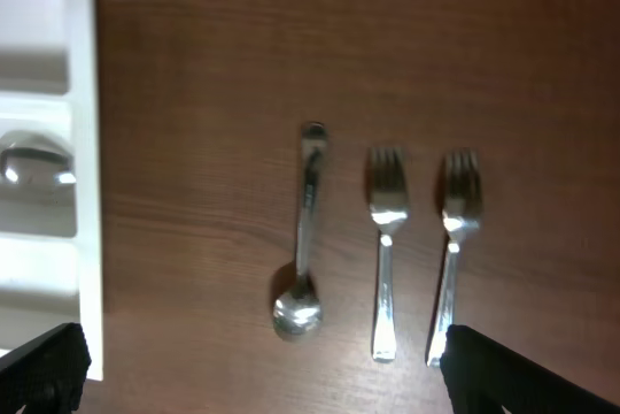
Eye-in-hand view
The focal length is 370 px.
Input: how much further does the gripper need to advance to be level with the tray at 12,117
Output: 23.2 cm
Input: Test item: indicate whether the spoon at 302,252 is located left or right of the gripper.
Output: right
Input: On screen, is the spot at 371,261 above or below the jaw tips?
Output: above
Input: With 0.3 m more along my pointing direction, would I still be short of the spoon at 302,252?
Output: no
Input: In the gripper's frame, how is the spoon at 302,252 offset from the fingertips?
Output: right 3.4 cm, down 9.5 cm, forward 19.8 cm
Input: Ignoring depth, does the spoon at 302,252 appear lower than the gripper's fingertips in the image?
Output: no
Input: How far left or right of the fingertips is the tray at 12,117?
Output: left 20.6 cm
